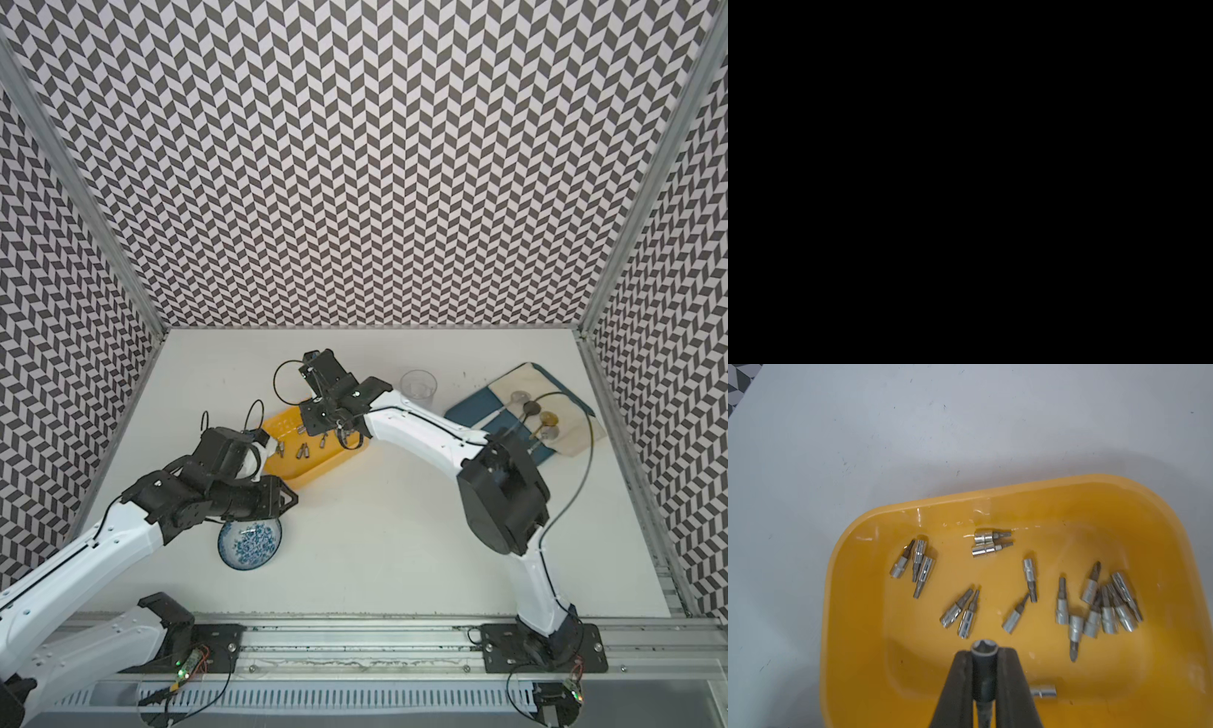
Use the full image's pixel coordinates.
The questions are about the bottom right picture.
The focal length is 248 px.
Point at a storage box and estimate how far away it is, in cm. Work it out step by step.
Position in the image: (1164, 593)
Opposite edges: (824, 601), (1204, 601)
Apparent size = 1204 − 824 = 380 px
Real size ≈ 23.8 cm
Depth = focal length × real size / apparent size = 248 × 23.8 / 380 = 15.5 cm
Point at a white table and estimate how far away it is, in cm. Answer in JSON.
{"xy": [942, 400], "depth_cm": 28.0}
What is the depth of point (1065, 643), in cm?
19.9
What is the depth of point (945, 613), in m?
0.221
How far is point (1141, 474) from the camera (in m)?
0.216
